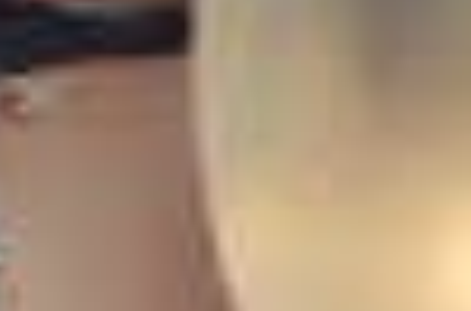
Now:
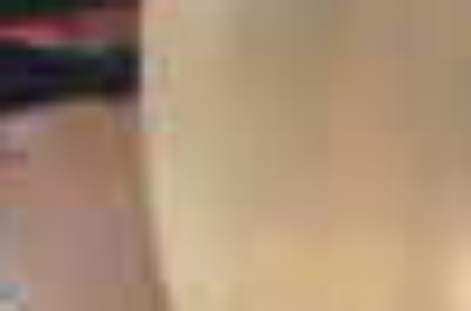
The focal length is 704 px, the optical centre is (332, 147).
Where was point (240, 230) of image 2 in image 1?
[287, 172]
